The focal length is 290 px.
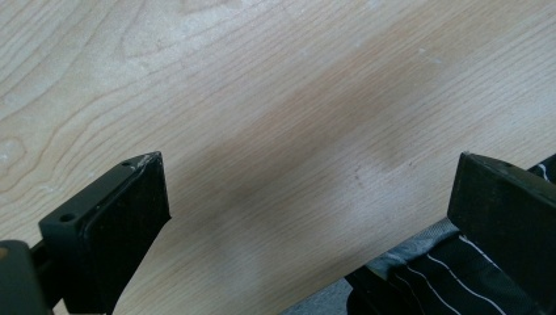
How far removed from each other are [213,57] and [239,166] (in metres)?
0.045

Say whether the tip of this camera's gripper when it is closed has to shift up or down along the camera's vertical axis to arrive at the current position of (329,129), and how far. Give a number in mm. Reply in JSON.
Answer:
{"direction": "up", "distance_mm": 19}

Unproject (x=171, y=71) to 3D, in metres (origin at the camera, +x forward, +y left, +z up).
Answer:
(0.111, 0.042, 0.034)

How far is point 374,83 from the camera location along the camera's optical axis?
4.44 inches

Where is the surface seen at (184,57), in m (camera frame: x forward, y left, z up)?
(0.110, 0.036, 0.039)

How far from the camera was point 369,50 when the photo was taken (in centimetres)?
10.9

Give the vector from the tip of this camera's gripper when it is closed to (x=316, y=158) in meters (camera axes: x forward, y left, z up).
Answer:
(0.008, -0.007, 0.007)

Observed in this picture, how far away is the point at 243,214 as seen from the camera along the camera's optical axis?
0.129 metres

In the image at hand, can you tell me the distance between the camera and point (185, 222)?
0.428ft

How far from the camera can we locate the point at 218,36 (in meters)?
0.108

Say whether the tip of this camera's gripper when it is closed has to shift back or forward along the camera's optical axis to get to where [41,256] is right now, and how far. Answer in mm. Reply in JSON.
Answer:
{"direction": "back", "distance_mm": 55}

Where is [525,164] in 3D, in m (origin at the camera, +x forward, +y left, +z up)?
(0.121, -0.106, -0.003)

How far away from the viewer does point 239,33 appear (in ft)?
0.353

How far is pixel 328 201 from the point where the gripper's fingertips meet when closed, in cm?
2.2

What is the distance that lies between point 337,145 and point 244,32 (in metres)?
0.058

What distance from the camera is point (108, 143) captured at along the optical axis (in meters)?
0.119

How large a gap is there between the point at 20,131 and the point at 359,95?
0.140 m

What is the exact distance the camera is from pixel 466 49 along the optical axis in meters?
0.109

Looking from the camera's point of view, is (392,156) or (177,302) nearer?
(392,156)

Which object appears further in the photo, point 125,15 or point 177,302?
point 177,302

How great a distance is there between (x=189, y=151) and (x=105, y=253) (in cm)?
6.3

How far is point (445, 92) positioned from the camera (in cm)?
11.4

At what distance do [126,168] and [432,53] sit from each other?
0.376 feet

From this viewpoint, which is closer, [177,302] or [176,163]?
[176,163]

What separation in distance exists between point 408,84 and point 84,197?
0.114 meters
